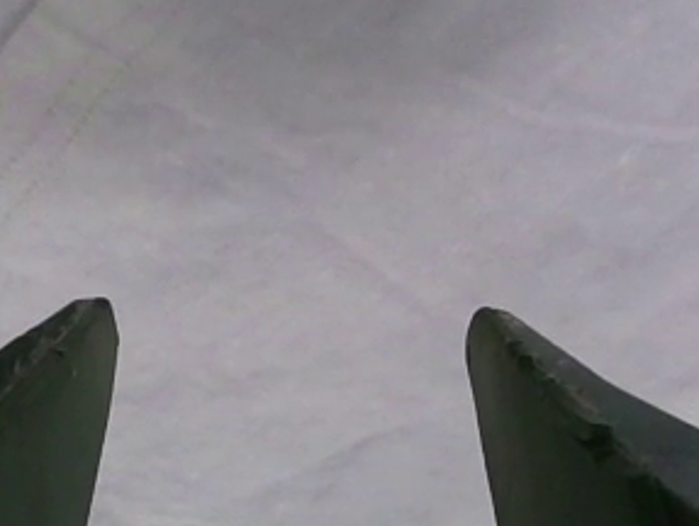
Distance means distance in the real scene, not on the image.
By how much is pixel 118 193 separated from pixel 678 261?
13.1 cm

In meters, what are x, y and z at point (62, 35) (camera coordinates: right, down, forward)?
(-0.054, -0.043, 0.174)

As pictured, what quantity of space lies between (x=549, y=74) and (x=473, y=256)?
0.153 feet

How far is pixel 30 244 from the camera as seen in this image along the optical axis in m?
0.195

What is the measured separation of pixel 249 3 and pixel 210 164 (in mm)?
35

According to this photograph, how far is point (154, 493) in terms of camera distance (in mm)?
237

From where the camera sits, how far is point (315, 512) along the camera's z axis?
0.824 feet

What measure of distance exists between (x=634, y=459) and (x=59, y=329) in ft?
0.253

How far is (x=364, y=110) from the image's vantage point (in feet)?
0.637

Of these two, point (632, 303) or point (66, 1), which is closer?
point (66, 1)

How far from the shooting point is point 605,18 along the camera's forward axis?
0.185m

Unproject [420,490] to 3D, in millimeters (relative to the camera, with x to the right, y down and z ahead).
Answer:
(18, 59, 254)

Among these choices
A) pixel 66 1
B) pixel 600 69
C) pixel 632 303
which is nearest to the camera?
pixel 66 1

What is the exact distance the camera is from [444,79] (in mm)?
193

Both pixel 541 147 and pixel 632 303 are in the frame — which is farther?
pixel 632 303

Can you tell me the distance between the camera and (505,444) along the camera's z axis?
13.2cm

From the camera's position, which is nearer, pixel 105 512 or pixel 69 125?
pixel 69 125

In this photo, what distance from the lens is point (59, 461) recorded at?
0.119m

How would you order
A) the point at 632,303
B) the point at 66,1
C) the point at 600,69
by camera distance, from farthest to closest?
the point at 632,303 > the point at 600,69 > the point at 66,1

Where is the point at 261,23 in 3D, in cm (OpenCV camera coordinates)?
(-1.7, -4.6, 18.0)

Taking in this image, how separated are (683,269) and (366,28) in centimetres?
10.1

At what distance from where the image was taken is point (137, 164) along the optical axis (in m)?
0.191

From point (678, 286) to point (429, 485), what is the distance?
0.081 meters
